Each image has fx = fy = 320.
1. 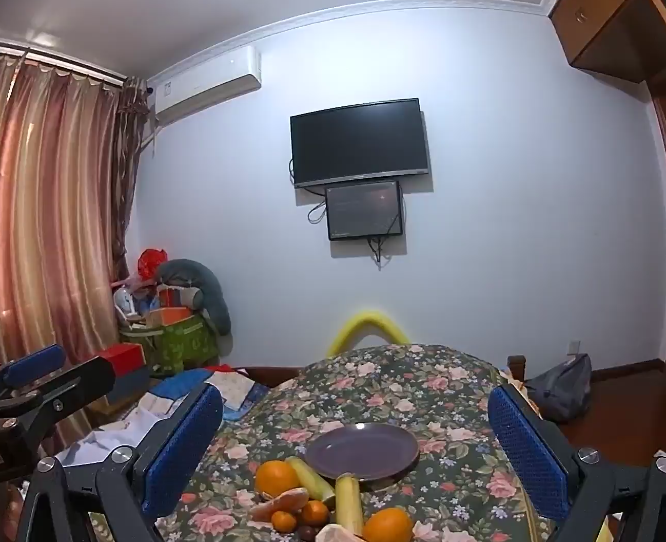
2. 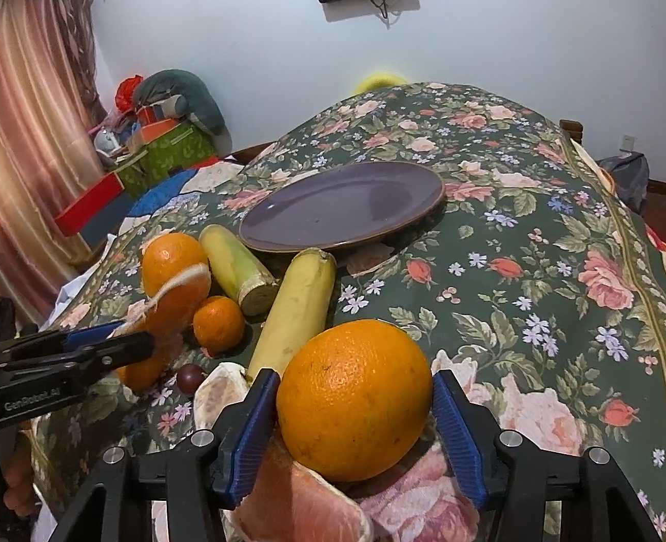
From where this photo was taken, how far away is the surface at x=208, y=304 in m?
0.20 m
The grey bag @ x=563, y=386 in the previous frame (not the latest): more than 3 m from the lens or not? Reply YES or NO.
NO
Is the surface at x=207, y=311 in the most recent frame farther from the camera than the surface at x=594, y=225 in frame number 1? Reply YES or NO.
NO
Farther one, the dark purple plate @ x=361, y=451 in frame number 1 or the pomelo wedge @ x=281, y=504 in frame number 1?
the dark purple plate
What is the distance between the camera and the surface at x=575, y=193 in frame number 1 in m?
1.39 m
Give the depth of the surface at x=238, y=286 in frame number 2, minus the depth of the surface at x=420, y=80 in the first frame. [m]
-1.34 m
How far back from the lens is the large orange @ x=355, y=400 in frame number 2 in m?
0.09 m
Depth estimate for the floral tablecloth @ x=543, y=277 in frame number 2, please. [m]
0.19 m
